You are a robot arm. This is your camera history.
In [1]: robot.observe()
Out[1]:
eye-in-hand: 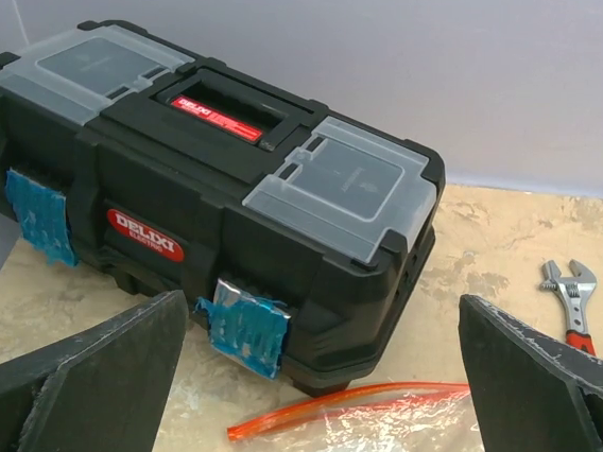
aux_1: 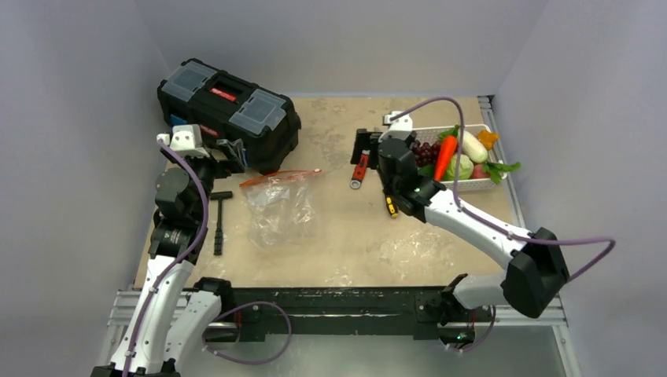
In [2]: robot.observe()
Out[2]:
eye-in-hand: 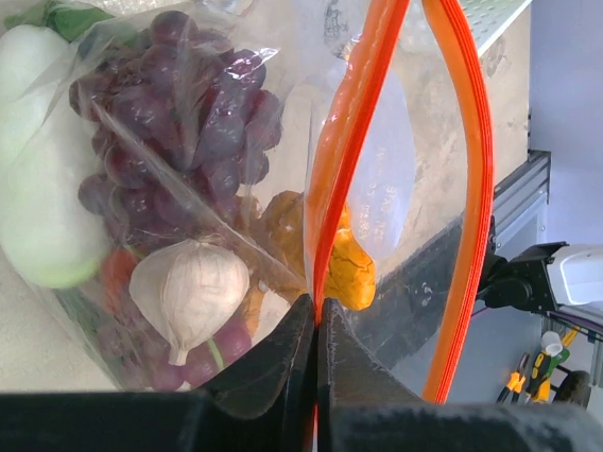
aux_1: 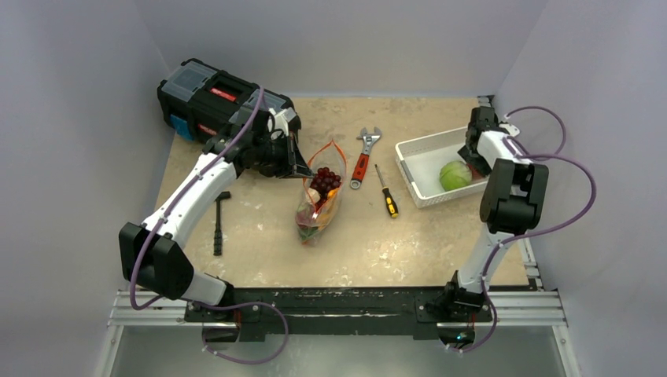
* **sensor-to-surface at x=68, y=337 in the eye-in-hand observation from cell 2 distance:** 317 mm.
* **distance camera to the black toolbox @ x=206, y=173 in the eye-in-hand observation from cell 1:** 356 mm.
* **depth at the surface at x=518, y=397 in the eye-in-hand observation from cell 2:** 858 mm.
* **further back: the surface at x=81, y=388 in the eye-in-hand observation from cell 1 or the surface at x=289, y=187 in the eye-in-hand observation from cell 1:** The surface at x=289, y=187 in the eye-in-hand observation from cell 1.
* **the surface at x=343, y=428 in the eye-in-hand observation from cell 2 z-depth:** 32 mm.
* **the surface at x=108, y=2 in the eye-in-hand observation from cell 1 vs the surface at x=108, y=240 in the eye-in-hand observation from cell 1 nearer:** The surface at x=108, y=240 in the eye-in-hand observation from cell 1.
